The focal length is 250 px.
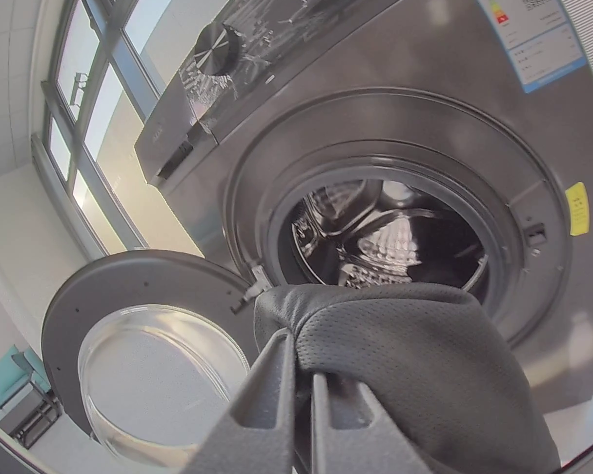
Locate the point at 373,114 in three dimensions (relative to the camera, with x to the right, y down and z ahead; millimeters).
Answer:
(72, -111, 209)

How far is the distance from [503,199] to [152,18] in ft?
5.860

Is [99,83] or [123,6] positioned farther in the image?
[99,83]

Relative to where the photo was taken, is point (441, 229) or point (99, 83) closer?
point (441, 229)

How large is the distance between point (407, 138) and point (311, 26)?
0.441 feet

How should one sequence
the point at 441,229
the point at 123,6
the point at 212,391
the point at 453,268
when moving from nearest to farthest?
the point at 212,391
the point at 453,268
the point at 441,229
the point at 123,6

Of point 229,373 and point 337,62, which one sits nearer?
point 337,62

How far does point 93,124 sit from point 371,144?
2.552m

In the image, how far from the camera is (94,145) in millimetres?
1917

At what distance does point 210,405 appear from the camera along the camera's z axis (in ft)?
1.037

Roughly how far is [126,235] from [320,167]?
268.0cm

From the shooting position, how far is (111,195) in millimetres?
2212

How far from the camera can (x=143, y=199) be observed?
6.119 feet

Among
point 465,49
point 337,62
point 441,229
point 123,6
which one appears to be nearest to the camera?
point 465,49

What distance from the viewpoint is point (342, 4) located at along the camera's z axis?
5.99 inches

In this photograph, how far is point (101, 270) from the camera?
328mm

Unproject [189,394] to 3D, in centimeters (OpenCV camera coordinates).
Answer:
(-14.9, 22.7, 31.8)

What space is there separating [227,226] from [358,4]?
336 millimetres

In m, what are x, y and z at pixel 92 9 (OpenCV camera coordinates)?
(-1.360, -1.421, 0.938)

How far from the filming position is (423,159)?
21.5 cm

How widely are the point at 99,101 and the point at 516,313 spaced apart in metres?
2.510

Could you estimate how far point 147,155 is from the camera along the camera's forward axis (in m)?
0.381

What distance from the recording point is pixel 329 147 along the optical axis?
0.826 feet
